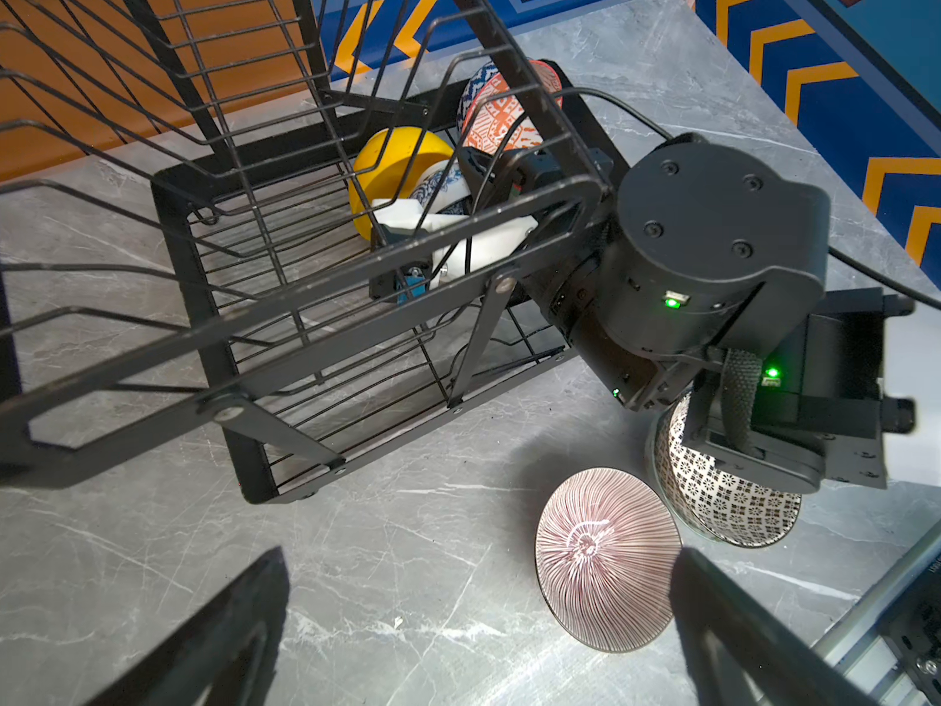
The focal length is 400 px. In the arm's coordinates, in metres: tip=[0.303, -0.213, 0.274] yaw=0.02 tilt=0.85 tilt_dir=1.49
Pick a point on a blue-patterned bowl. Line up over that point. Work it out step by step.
Blue-patterned bowl: pixel (477, 80)
Spot straight below the gripper: (443, 530)
Gap right in the image ≈ 0.019 m
Gap up in the image ≈ 0.385 m
Image right, in the arm's axes = (cos(yaw), sin(yaw)) = (cos(0.02), sin(0.02)) = (1.000, 0.020)
Image up, in the arm's axes = (-sin(yaw), cos(yaw)) = (-0.020, 1.000)
Move = gap right × image right + gap up × image up = 0.019 × (1.000, 0.020) + 0.385 × (-0.020, 1.000) = (0.011, 0.385) m
New position = tip + move = (0.303, -0.213) + (0.011, 0.385) = (0.314, 0.172) m
Distance to move = √(0.011² + 0.385²) = 0.385 m
Lined up before moving (within 0.02 m)? 0.385 ≥ 0.02, so no
